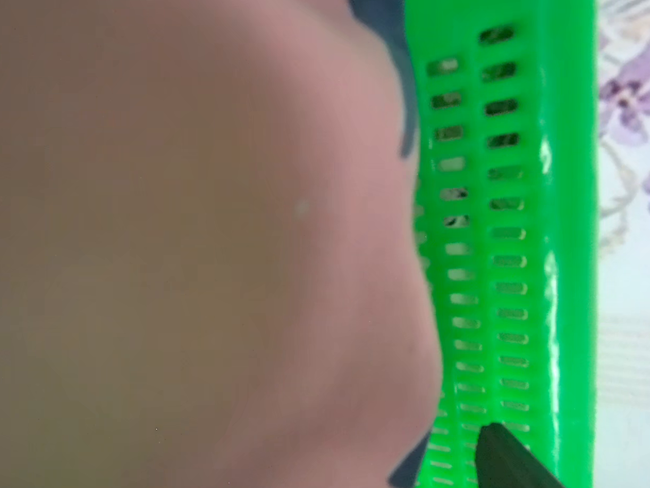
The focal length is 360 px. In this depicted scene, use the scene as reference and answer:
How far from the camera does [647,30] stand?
0.329ft

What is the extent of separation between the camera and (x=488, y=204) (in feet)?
0.315

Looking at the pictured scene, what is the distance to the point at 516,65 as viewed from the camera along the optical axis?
0.274 ft

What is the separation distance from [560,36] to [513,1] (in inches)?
0.52

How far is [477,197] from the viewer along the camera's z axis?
96mm

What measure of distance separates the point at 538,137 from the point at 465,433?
98mm

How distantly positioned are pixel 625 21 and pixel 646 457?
180 millimetres

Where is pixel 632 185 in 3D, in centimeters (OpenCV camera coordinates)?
(10.8, -1.9, 11.8)

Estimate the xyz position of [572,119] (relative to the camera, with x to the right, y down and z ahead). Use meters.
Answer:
(0.060, -0.028, 0.082)

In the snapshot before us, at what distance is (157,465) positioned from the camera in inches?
2.68

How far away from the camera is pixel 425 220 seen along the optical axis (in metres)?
0.106

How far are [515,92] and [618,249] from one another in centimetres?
8.6

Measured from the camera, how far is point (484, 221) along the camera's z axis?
98 mm

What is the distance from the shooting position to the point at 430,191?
0.102m

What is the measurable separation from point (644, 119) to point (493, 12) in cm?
7.1

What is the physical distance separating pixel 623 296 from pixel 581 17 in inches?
4.28

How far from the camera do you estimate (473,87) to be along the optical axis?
88 millimetres

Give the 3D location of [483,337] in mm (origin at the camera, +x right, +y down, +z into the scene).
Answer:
(51, 28, 111)
